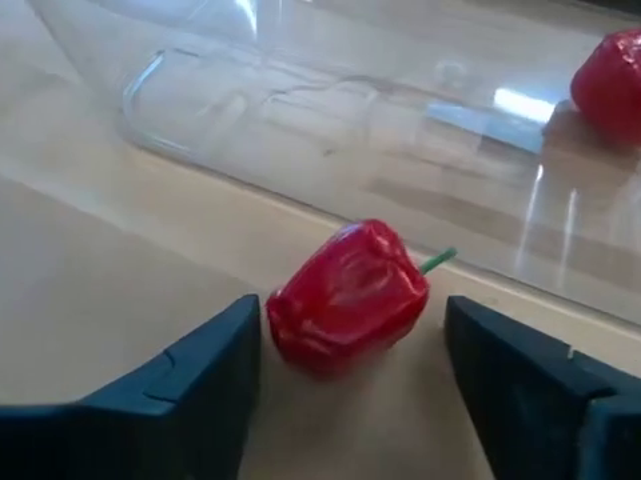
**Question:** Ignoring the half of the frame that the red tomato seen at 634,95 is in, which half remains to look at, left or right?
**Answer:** Left.

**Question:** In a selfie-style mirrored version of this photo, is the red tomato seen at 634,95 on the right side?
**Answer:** No.

